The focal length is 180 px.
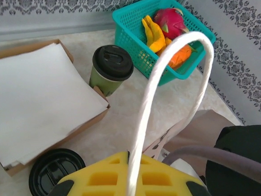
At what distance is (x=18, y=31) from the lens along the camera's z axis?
0.445 m

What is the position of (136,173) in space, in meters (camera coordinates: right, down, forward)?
(0.002, 0.029, 0.069)

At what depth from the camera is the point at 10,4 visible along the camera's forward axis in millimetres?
395

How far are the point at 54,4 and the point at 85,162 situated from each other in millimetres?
401

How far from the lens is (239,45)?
0.627m

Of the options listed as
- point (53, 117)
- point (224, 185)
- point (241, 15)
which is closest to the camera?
point (224, 185)

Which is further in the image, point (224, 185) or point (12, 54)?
point (12, 54)

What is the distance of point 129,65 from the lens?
36.6cm

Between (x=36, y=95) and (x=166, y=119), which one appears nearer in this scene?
(x=36, y=95)

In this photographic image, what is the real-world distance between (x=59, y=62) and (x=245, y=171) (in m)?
0.394

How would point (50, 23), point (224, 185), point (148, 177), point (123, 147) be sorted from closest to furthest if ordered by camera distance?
point (148, 177), point (224, 185), point (123, 147), point (50, 23)

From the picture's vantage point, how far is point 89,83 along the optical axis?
0.427 m

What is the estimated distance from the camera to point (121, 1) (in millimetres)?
577

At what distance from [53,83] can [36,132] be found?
0.354ft

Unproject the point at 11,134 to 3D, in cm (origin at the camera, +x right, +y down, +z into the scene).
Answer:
(-19.3, 5.9, 28.2)

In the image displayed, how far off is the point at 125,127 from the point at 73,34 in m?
0.312

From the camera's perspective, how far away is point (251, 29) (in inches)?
23.15

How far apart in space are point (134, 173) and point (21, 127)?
0.295m

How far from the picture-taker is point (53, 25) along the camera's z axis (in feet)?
1.636

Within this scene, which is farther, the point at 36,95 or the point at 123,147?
the point at 123,147

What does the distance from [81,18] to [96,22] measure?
5.8 centimetres

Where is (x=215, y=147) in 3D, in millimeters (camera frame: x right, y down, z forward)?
(55, 32, 115)

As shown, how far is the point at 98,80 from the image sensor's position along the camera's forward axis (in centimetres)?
37.2
